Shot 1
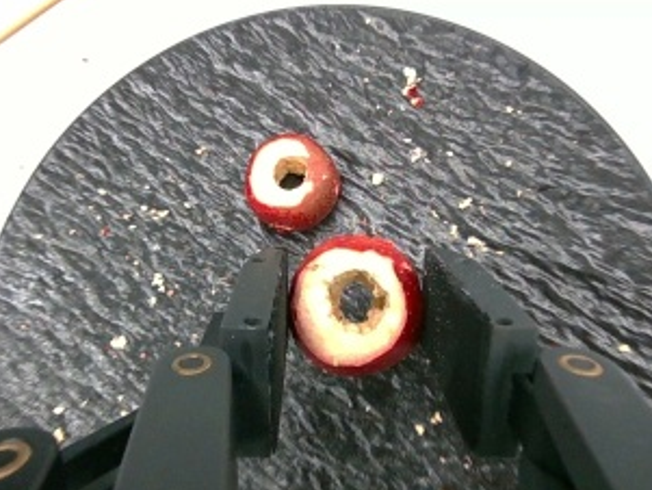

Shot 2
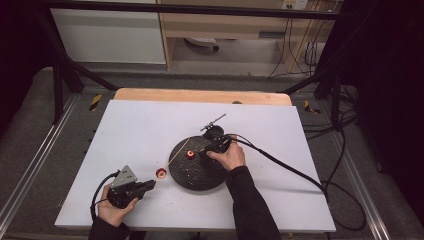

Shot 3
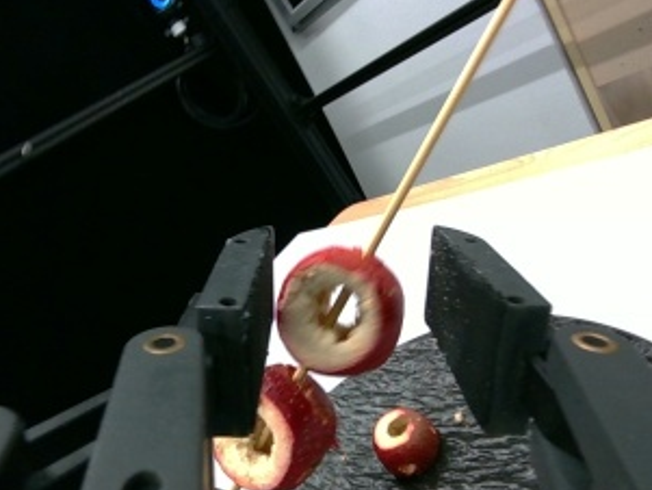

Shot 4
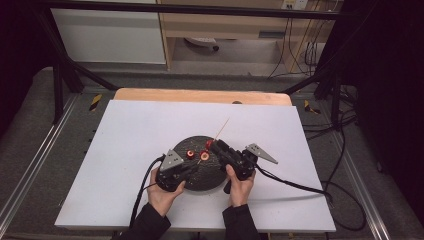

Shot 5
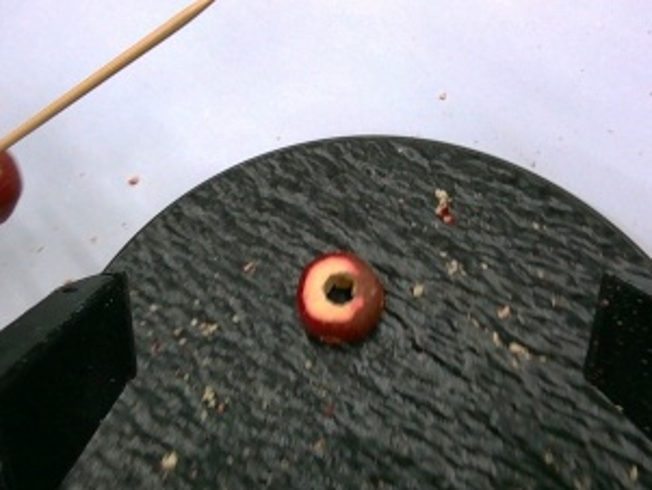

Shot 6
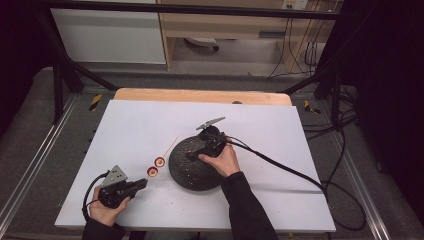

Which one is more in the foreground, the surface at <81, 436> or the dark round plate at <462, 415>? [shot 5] the surface at <81, 436>
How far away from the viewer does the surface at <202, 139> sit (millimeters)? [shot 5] 219 mm
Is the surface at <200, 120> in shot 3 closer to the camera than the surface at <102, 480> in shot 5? no
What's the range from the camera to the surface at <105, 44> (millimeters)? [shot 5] 258 mm
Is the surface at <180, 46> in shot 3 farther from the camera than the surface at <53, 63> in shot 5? yes
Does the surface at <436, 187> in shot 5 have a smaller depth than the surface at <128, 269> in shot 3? yes
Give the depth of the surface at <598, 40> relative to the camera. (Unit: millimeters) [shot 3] 1272 mm
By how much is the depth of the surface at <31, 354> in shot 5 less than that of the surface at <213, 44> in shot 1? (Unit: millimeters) 100 mm
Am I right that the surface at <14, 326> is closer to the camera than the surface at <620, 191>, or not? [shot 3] no
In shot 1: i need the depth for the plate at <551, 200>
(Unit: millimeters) 138 mm
